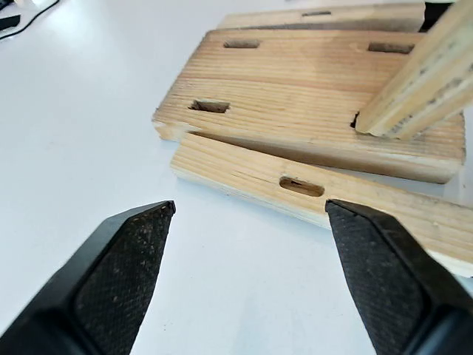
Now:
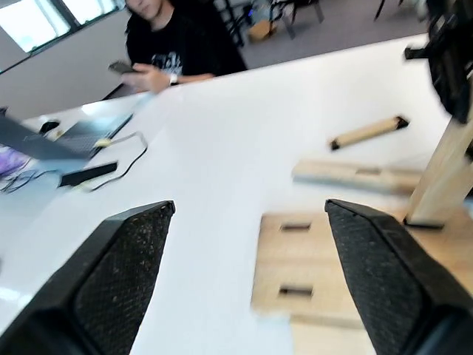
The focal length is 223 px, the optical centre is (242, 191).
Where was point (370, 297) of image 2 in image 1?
on the gripper
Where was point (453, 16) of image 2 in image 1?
out of view
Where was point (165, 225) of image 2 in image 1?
on the gripper
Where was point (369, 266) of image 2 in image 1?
on the gripper
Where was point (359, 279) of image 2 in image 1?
on the gripper
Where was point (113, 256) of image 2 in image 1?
on the gripper
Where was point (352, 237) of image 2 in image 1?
on the gripper
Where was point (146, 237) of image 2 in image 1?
on the gripper
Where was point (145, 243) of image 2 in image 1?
on the gripper
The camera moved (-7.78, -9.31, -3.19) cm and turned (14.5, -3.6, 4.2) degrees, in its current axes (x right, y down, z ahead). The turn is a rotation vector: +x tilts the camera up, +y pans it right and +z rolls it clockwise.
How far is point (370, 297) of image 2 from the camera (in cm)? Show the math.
Same point in image 1: it moves with the camera, so can't triangulate
Estimated depth ≈ 6.7 cm
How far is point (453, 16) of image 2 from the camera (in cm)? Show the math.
Same point in image 1: out of view, so can't triangulate
Estimated depth ≈ 14.6 cm
